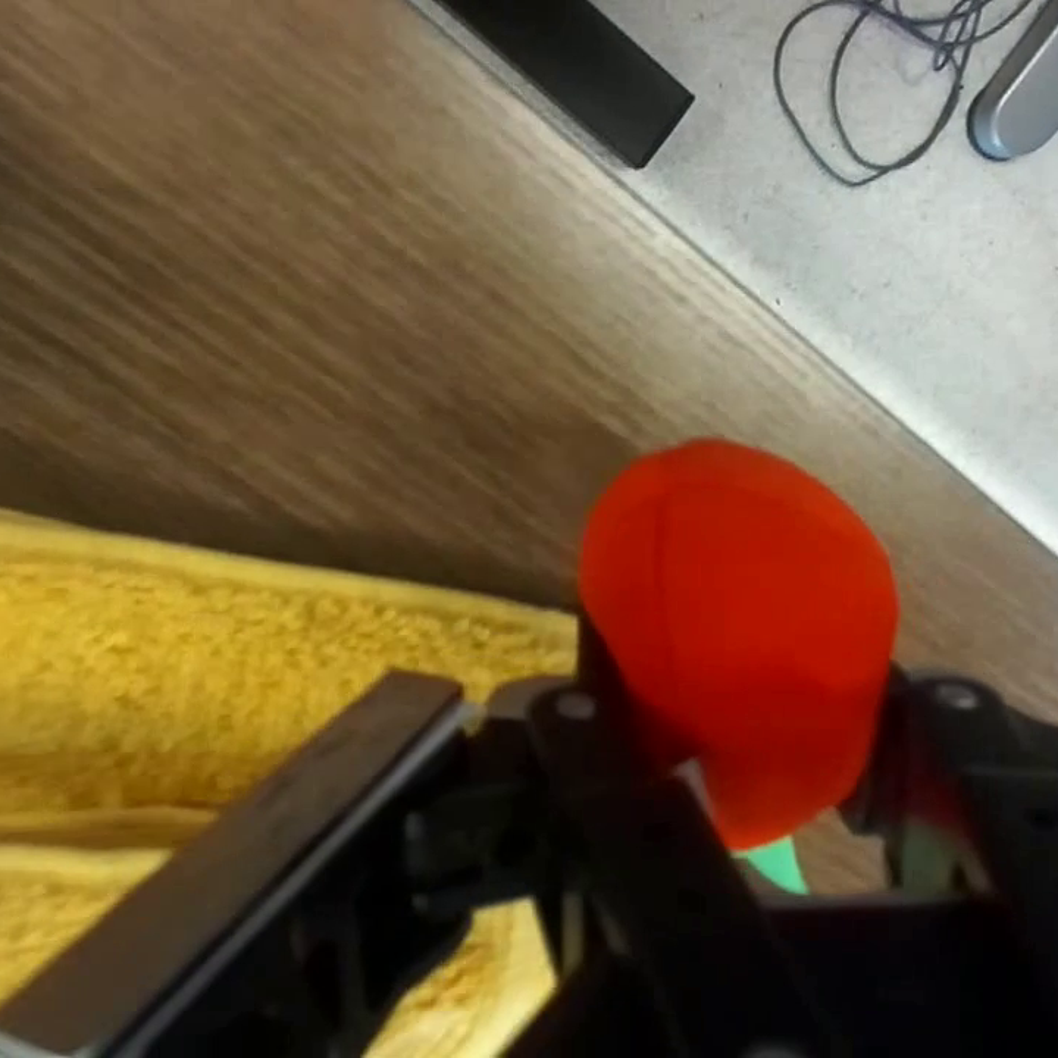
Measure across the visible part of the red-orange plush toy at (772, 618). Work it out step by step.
Real size ≈ 3.8 cm
Edge pixels: (627, 690), (888, 561)
Size in the image = √((888 - 627)² + (690 - 561)²) = 291 px
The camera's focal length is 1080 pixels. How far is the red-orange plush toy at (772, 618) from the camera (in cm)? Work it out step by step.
Depth = focal length × real size / size in the image = 1080 × 3.8 / 291 = 14.1 cm
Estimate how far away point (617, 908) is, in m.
0.09
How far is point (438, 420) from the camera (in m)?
0.18
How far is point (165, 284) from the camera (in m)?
0.17
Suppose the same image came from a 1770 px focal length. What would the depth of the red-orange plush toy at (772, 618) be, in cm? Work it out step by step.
Depth = focal length × real size / size in the image = 1770 × 3.8 / 291 = 23.1 cm
